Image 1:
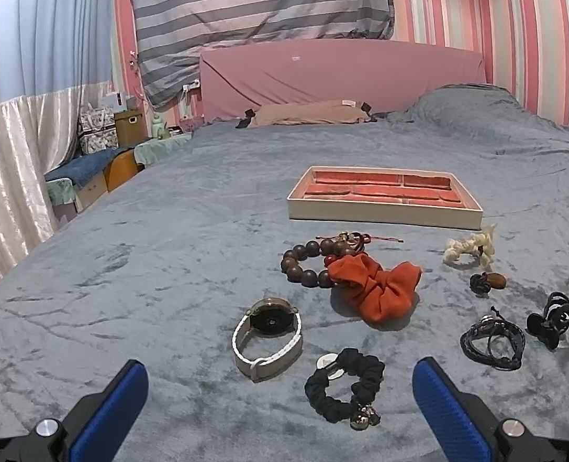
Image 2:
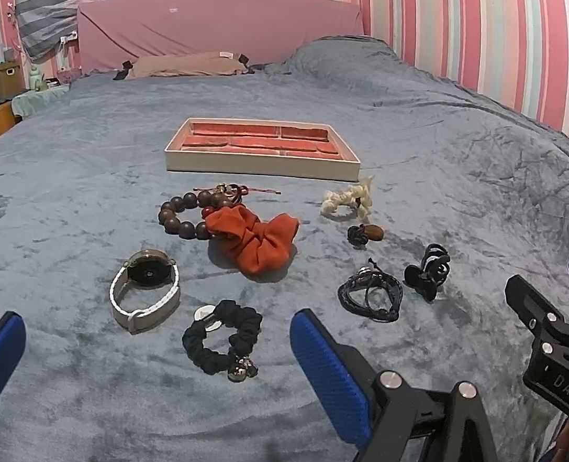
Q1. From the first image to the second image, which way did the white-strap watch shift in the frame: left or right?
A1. left

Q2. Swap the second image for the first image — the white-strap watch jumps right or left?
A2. right

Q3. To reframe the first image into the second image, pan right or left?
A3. right

